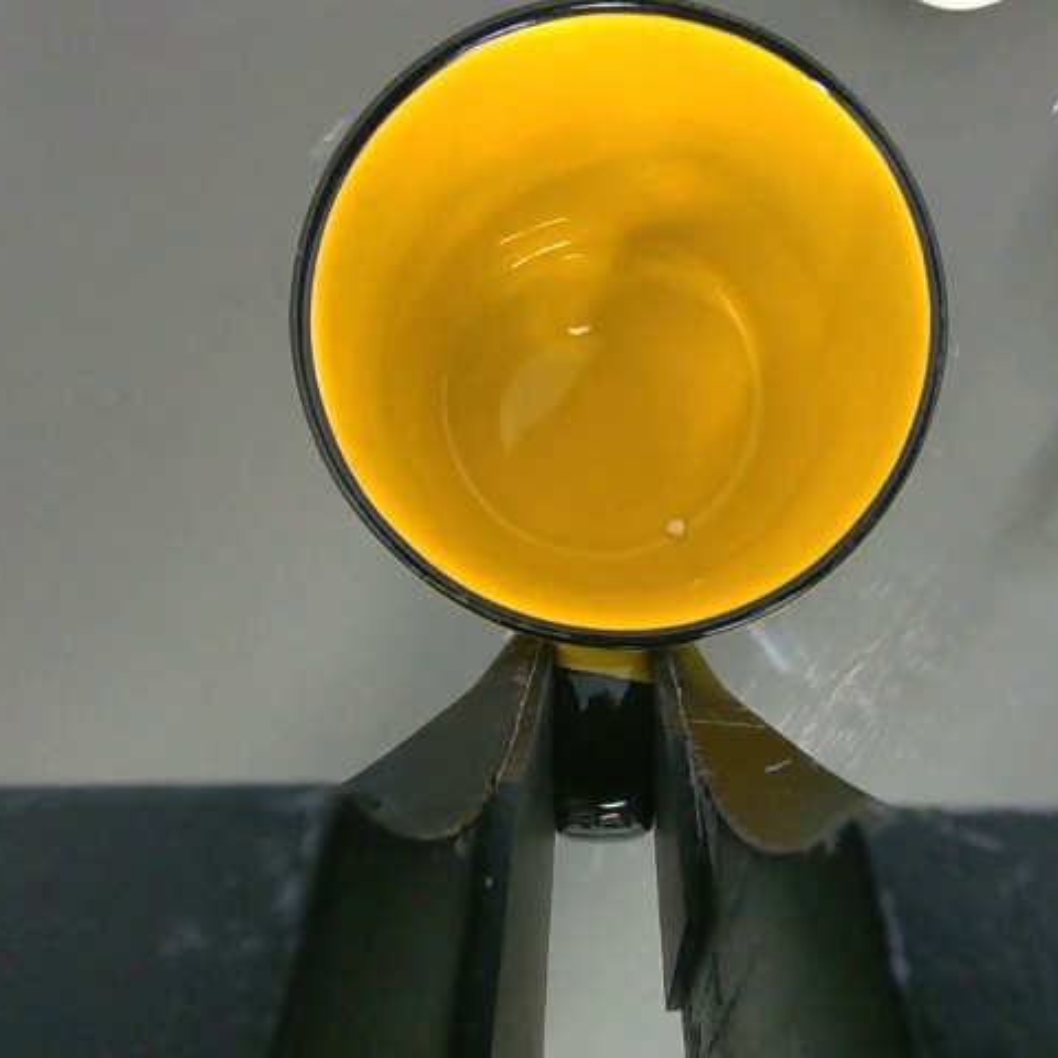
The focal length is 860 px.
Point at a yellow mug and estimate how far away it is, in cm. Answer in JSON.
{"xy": [640, 197], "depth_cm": 14.4}
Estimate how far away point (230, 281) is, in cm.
22.5
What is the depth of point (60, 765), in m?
0.245
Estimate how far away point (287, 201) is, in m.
0.222
